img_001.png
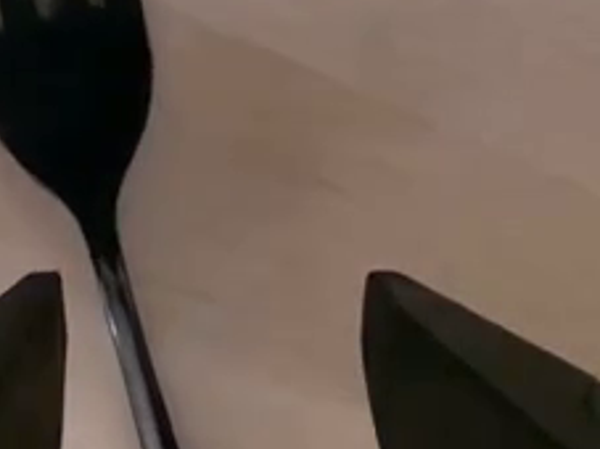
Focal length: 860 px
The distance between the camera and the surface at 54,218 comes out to 11.9 centimetres.
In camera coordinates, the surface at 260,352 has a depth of 13.8 centimetres.
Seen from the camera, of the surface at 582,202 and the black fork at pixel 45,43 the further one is the surface at 582,202.
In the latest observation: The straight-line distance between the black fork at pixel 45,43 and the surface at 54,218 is 2.6 centimetres.
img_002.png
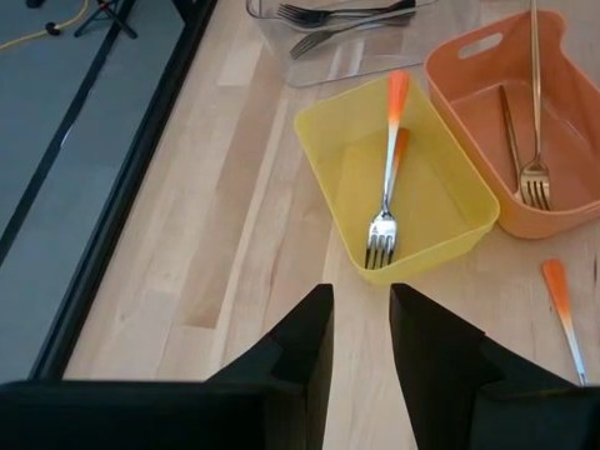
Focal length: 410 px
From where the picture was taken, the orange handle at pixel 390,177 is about 38.8 centimetres away.
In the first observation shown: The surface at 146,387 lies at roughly 13.3 centimetres from the camera.
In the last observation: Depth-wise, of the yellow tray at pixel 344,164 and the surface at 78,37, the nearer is the yellow tray at pixel 344,164.
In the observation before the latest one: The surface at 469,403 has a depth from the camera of 8.4 centimetres.
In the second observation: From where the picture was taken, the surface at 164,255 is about 44.3 centimetres away.
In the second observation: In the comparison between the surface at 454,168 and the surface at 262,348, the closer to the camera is the surface at 262,348.
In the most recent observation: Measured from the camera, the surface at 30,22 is 239.9 centimetres away.
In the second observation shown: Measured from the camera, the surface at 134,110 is 184.9 centimetres away.
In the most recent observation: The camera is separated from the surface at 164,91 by 54.4 centimetres.
